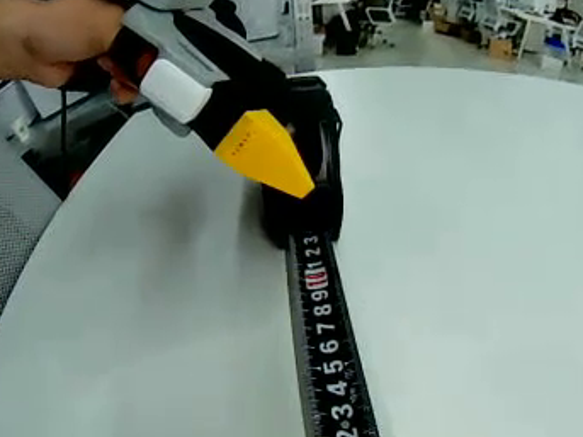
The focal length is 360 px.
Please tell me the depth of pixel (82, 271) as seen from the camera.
23.6 centimetres

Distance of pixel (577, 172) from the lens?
24.8 centimetres

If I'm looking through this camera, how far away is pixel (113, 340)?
17.8 centimetres

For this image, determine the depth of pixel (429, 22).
461.6 centimetres

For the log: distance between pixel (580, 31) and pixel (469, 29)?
153.9 centimetres

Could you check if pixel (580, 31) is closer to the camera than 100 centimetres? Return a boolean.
False

